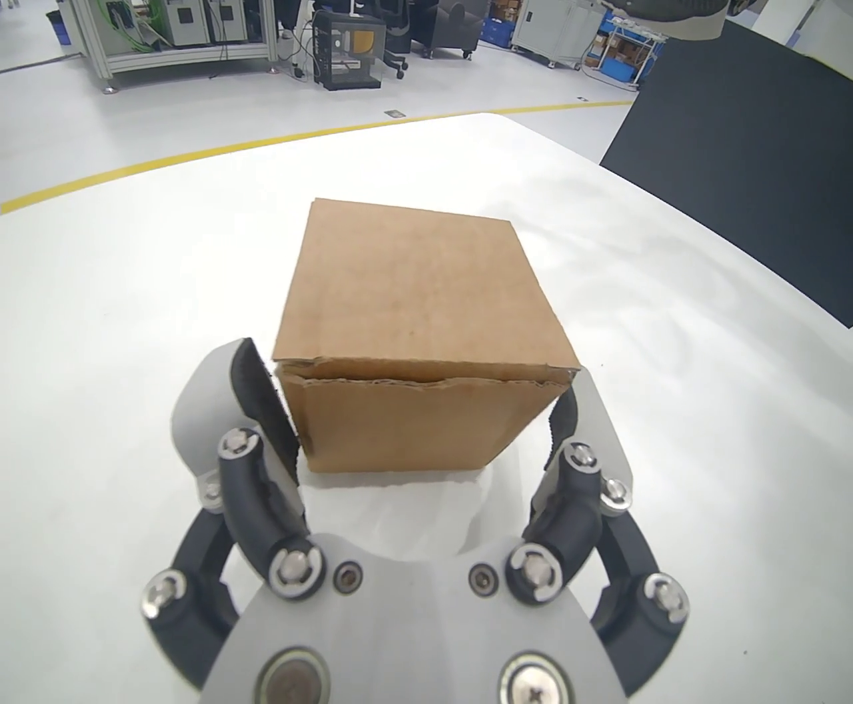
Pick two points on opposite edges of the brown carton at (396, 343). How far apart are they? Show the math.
Real span ≈ 8.4 cm
Edge pixels: (278, 330), (580, 364)
Span in pixels = √((580 − 278)² + (364 − 330)²) = 304 px
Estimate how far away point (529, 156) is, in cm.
39.4
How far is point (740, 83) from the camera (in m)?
0.581
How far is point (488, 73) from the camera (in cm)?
339.4
